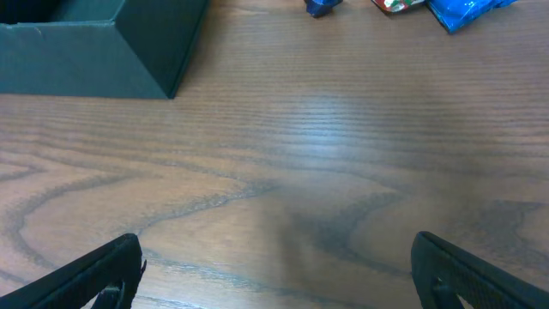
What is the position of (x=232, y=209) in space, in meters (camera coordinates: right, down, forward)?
(-0.026, 0.038, 0.189)

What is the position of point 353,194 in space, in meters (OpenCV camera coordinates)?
(0.053, 0.027, 0.182)

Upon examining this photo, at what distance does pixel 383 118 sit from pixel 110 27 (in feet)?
0.64

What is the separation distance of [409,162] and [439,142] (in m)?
0.03

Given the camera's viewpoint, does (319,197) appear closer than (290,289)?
No

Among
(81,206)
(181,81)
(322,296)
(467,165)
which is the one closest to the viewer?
(322,296)

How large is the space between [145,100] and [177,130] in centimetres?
4.8

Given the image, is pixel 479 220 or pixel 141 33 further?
pixel 141 33

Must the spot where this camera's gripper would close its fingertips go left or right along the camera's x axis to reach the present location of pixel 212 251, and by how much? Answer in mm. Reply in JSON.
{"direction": "left", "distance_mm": 38}

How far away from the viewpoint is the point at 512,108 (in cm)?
19.3

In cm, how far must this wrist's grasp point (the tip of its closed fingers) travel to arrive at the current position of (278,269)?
8.1

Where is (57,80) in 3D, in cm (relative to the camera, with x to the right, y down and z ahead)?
(-18.6, -6.3, 23.9)

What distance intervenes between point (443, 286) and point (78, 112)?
29.0 centimetres

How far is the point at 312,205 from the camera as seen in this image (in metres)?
0.18

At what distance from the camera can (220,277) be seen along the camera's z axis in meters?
0.17

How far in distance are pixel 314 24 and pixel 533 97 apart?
17.8 centimetres

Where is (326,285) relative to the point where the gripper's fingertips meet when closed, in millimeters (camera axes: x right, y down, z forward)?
(32, 41, 65)

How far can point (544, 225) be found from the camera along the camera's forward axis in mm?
158

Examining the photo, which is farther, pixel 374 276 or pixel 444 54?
pixel 444 54

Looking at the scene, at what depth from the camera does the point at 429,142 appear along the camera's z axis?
19.1 centimetres

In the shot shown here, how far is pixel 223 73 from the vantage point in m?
0.25

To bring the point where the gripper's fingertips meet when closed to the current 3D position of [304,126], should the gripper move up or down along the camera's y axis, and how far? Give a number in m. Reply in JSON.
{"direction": "up", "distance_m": 0.055}

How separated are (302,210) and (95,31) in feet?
0.59

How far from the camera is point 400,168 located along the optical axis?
18.5 centimetres

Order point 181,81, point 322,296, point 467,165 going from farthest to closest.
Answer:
point 181,81 > point 467,165 > point 322,296

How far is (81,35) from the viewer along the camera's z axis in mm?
186

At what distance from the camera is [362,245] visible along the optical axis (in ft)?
0.55
